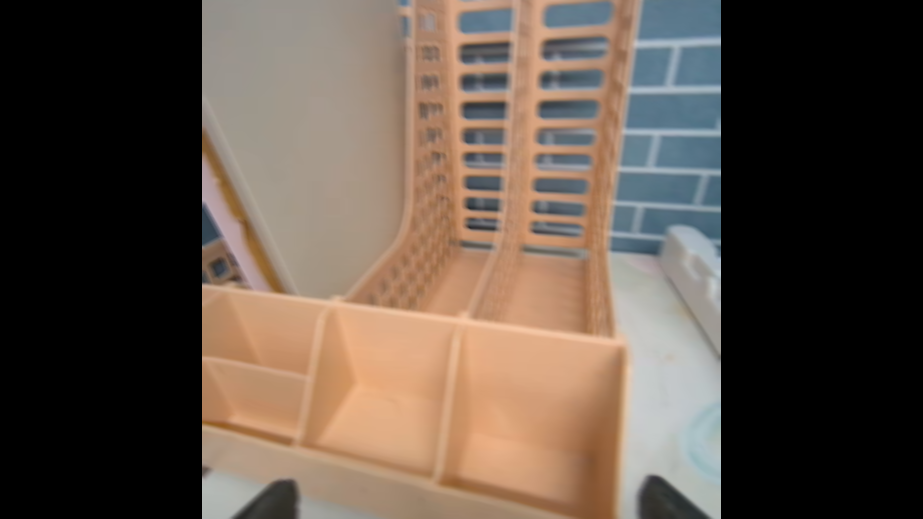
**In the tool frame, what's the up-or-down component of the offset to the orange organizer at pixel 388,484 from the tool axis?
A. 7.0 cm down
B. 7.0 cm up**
A

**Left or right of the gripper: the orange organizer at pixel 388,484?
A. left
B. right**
A

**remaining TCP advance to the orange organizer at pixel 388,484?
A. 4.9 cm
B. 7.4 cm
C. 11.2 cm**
A

